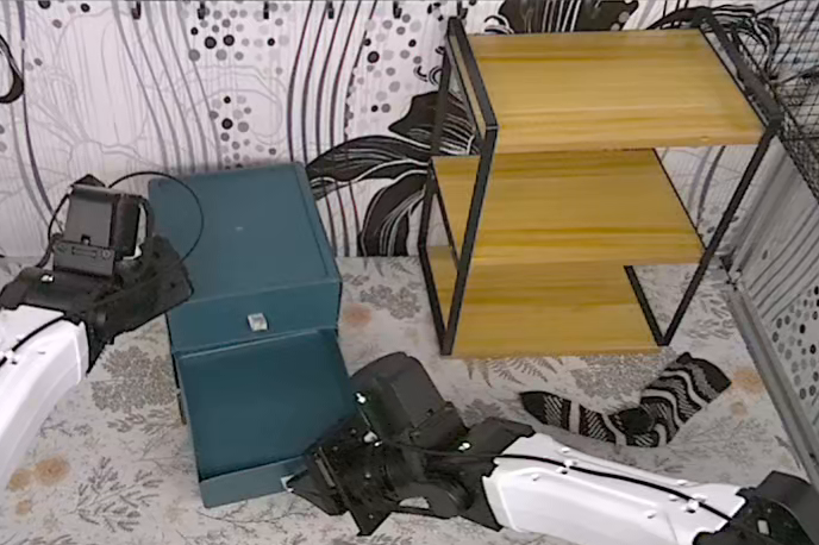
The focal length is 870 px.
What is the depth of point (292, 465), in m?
0.89
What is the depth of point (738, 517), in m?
0.51
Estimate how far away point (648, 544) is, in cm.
53.9
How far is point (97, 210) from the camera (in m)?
0.69
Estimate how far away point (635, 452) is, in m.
1.02
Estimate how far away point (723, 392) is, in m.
1.09
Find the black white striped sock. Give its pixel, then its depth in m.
(691, 380), 1.075 m
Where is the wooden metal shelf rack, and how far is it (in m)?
(583, 188), 1.081 m
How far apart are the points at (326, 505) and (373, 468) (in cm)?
7.5
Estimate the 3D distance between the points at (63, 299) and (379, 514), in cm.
36.9
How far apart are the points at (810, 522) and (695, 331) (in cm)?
70.6
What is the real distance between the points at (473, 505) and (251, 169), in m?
0.64
